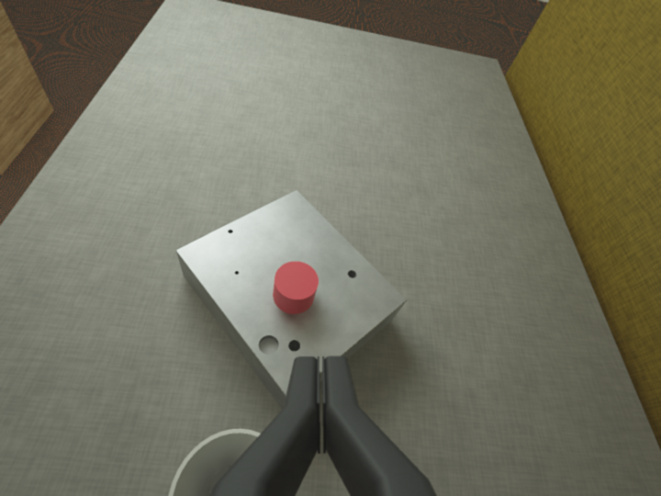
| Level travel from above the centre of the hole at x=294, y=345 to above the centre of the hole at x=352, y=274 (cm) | 11.1 |
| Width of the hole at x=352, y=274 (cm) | 1.1 |
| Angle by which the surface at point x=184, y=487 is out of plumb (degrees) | 9 |
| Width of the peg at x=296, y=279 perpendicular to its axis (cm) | 4.6 |
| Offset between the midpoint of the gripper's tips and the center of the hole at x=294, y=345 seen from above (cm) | 9.2 |
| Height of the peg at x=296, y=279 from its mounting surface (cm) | 3.4 |
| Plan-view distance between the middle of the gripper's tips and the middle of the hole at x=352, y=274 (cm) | 19.6 |
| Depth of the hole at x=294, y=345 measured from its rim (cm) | 2.3 |
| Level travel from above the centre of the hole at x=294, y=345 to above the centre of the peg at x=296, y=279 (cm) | 5.8 |
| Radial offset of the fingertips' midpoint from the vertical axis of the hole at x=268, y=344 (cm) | 9.4 |
